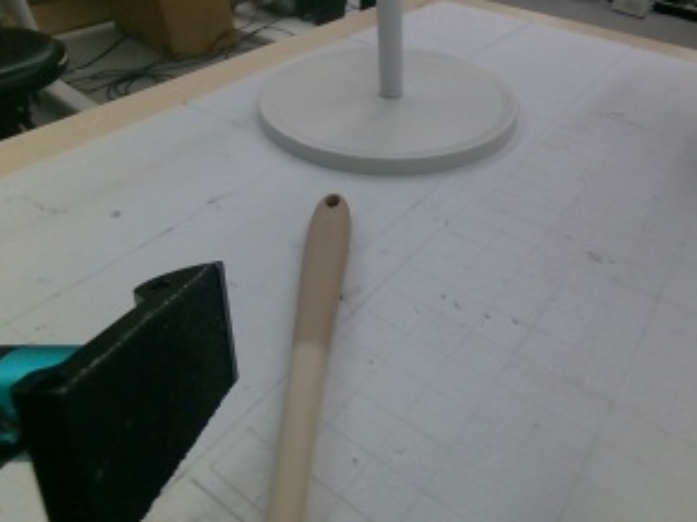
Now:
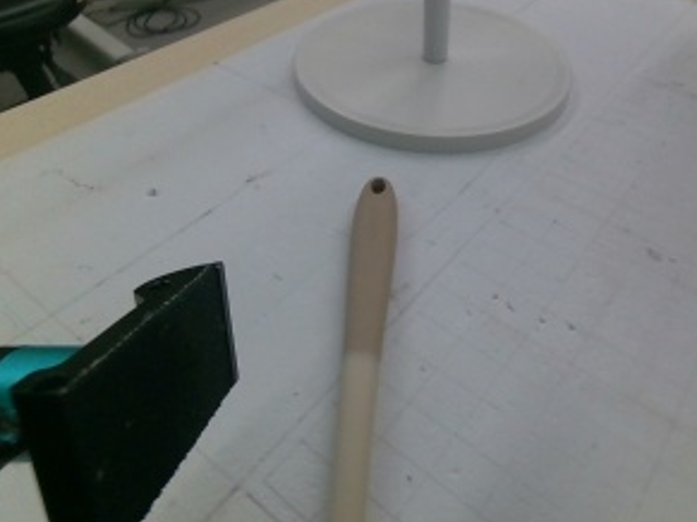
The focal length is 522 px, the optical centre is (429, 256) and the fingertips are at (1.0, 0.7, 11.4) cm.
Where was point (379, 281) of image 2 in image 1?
[330, 283]
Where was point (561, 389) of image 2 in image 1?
[505, 375]
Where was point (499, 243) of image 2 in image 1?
[447, 250]
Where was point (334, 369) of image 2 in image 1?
[284, 365]
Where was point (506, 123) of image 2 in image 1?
[457, 146]
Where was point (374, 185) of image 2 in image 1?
[329, 200]
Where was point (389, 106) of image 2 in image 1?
[346, 135]
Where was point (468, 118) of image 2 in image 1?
[420, 143]
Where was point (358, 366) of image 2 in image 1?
[306, 356]
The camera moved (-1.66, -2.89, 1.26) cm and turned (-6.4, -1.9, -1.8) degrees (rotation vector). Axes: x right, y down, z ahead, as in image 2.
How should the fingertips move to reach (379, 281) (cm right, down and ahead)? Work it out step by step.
In image 1: (330, 283)
Lens distortion: small
With the camera's turn undone = (330, 283) rotated by (6.4, 1.9, 1.8) degrees = (348, 222)
Parallax in y = 222 - 281 = -59 px
Pixels from centre = 222 - 256 = -34 px
Depth = (focal length * move down - pixels from centre * move ahead) / parallax = (522 * (-2.89) - (-34) * 1.26) / (-59) = (-1508.58 - (-42.84)) / (-59) = -1465.74 / (-59) = 24.8 cm
Right of the camera = (x - centre x) * depth / focal length = (379 - 429) * 24.8 / 522 = -2.4 cm
Down from the camera = (y - centre y) * depth / focal length = (281 - 256) * 24.8 / 522 = 1.2 cm
Offset = (right, down, depth) - fingertips = (-2.4, 1.2, 24.8) - (1.0, 0.7, 11.4) = (-3.4, 0.5, 13.4) cm
Between the fingers? no
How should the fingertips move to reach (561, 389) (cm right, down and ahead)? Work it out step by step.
In image 1: (505, 375)
Lens distortion: small
With the camera's turn undone = (505, 375) rotated by (6.4, 1.9, 1.8) degrees = (518, 318)
Parallax in y = 318 - 389 = -71 px
Pixels from centre = 318 - 256 = 62 px
Depth = (focal length * move down - pixels from centre * move ahead) / parallax = (522 * (-2.89) - 62 * 1.26) / (-71) = (-1508.58 - 78.12) / (-71) = -1586.7 / (-71) = 22.3 cm
Right of the camera = (x - centre x) * depth / focal length = (561 - 429) * 22.3 / 522 = 5.6 cm
Down from the camera = (y - centre y) * depth / focal length = (389 - 256) * 22.3 / 522 = 5.7 cm
Offset = (right, down, depth) - fingertips = (5.6, 5.7, 22.3) - (1.0, 0.7, 11.4) = (4.6, 5.0, 10.9) cm
Between the fingers? no
